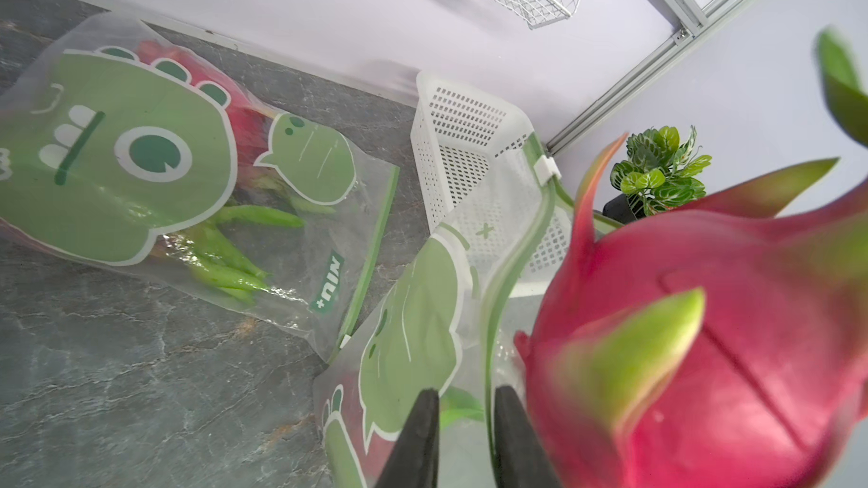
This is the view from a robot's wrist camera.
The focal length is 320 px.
Quick one: is the bag at x=166, y=181 leftward of the tool tip?
Yes.
Suppose you drive the end effector forward by 0.12 meters. Would you still come up short of the bag at x=166, y=181?
Yes.
